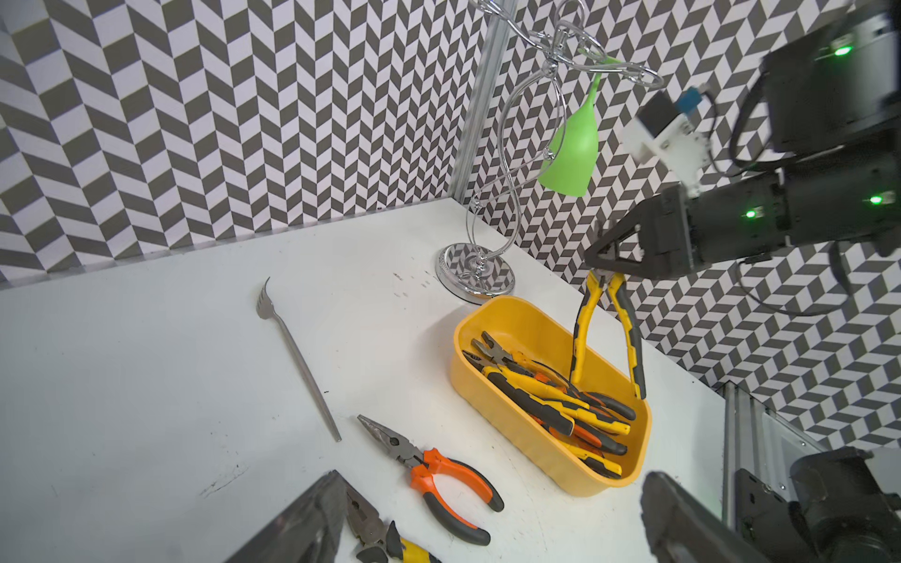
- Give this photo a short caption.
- Robot arm holding pliers over a bin
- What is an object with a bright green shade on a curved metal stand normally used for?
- Lighting up a space
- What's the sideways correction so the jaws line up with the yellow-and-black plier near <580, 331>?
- That's 11.8 centimetres right.
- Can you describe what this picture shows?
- A robot arm holds a pair of pliers over a yellow bin of tools on a white table, with more pliers and a fork lying nearby and a geometric pattern on the walls.
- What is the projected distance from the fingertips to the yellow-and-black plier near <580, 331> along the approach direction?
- Looks like 24.9 centimetres.
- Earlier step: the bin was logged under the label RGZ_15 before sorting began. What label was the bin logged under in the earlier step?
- The bin was logged under the label RGZ_15.
